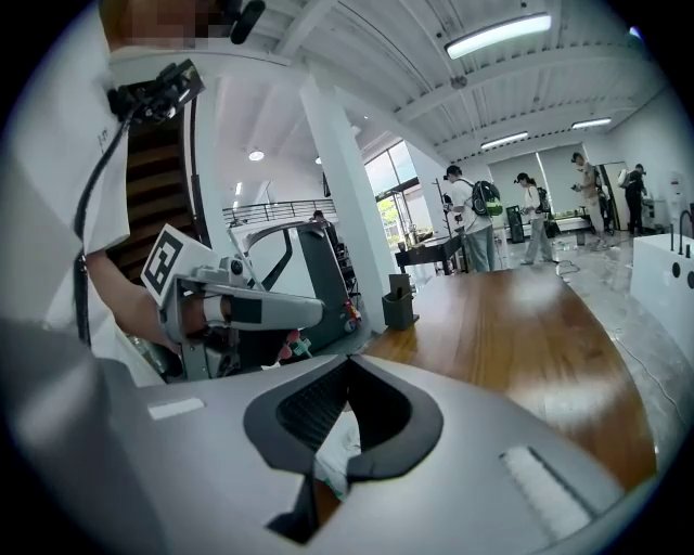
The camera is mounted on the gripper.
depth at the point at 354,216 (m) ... 1.074
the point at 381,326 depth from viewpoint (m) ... 1.231
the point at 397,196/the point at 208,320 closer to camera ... point at 208,320
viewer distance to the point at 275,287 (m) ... 1.116
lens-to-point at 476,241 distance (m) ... 1.601
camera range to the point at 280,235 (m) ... 1.142
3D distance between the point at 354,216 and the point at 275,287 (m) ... 0.745
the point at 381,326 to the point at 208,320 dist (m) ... 1.234
